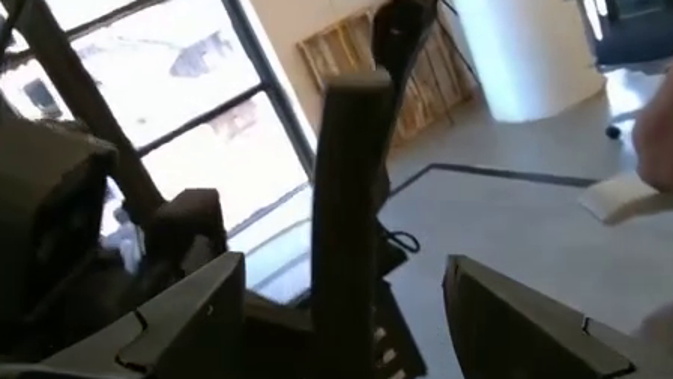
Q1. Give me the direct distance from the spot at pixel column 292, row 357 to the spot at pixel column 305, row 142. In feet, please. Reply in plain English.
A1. Straight-line distance, the spot at pixel column 292, row 357 to the spot at pixel column 305, row 142: 11.4 ft.

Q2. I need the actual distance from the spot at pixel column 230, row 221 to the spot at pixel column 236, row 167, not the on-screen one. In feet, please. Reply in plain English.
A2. The distance of the spot at pixel column 230, row 221 from the spot at pixel column 236, row 167 is about 1.4 ft.

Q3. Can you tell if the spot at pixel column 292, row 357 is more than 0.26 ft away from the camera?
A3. Yes

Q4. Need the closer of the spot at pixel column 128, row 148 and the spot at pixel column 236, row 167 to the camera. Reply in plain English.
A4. Of the spot at pixel column 128, row 148 and the spot at pixel column 236, row 167, the camera is closer to the spot at pixel column 128, row 148.

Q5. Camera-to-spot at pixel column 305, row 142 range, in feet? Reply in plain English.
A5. From the lens, the spot at pixel column 305, row 142 is about 11.9 ft away.

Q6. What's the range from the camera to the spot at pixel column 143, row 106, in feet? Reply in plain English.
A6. The camera depth at the spot at pixel column 143, row 106 is 10.8 ft.

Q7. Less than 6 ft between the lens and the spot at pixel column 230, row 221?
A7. No

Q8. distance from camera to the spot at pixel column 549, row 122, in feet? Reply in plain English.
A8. From the lens, the spot at pixel column 549, row 122 is about 9.8 ft away.

